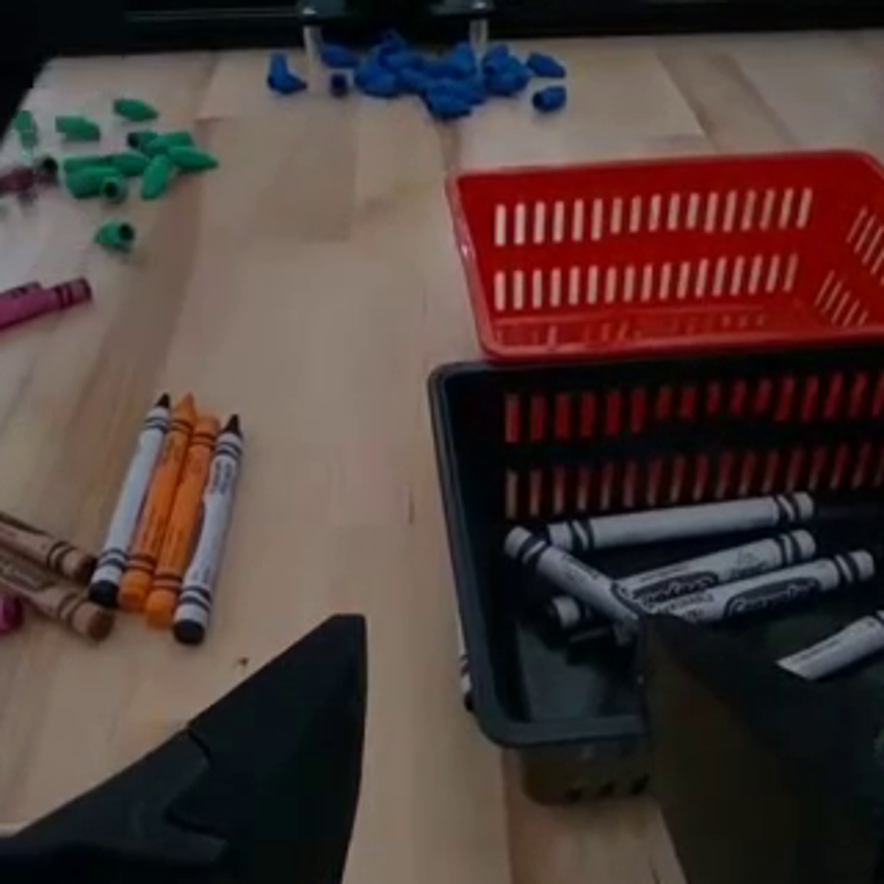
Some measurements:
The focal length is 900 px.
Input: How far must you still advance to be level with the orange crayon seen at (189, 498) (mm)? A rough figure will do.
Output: Around 158 mm
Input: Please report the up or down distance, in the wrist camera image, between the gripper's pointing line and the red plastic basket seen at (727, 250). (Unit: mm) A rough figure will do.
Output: Up: 31 mm
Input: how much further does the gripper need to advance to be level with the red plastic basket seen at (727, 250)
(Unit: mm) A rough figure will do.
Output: Around 250 mm
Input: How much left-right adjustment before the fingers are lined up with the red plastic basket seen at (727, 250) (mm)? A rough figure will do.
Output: Right: 98 mm
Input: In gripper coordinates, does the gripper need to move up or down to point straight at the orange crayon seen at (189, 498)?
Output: Down
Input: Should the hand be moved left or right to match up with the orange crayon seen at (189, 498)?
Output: Left
